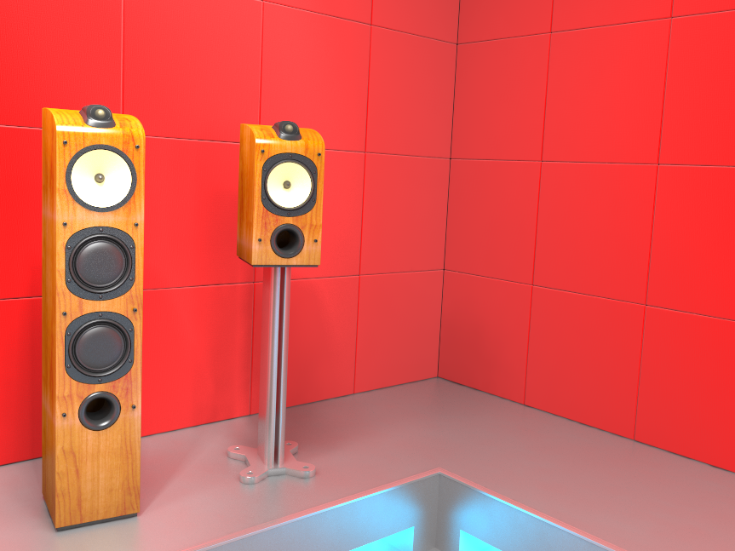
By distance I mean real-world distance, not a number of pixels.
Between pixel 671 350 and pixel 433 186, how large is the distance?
123cm

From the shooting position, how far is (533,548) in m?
2.11

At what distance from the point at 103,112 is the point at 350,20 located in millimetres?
1349

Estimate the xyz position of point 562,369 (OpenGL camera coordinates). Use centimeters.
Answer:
(77, -37, -296)

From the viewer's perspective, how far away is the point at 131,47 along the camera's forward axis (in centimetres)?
237

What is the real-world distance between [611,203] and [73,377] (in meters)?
1.91

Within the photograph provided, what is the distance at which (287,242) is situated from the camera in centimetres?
242

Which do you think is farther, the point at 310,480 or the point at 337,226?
the point at 337,226

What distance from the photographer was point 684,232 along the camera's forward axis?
2.55 metres

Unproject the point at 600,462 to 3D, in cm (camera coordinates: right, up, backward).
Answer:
(78, -62, -251)

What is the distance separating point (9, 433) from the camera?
2.29 meters

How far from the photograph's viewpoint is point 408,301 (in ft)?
10.8

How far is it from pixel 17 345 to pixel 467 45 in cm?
213

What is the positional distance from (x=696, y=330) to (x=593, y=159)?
2.38 feet

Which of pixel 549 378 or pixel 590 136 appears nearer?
pixel 590 136

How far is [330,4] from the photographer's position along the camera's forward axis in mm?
2824

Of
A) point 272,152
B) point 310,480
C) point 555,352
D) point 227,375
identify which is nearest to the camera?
point 272,152

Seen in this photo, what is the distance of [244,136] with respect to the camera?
2245mm

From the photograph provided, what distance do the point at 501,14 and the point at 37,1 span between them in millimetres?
1781

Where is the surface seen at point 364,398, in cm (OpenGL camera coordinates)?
(-1, -50, -312)

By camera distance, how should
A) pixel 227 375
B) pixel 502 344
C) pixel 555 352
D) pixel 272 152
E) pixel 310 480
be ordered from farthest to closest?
pixel 502 344 > pixel 555 352 > pixel 227 375 > pixel 310 480 > pixel 272 152

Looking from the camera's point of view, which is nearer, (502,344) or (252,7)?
(252,7)

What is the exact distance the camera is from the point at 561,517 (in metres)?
2.09
